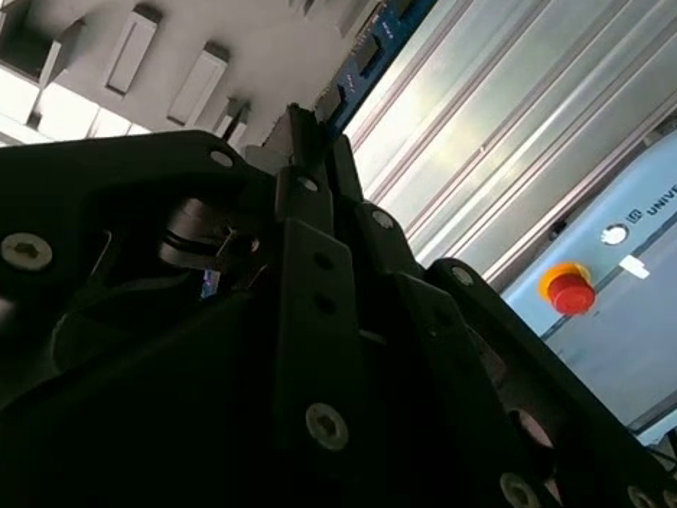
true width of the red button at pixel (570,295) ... 30 millimeters
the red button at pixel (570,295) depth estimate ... 391 millimeters
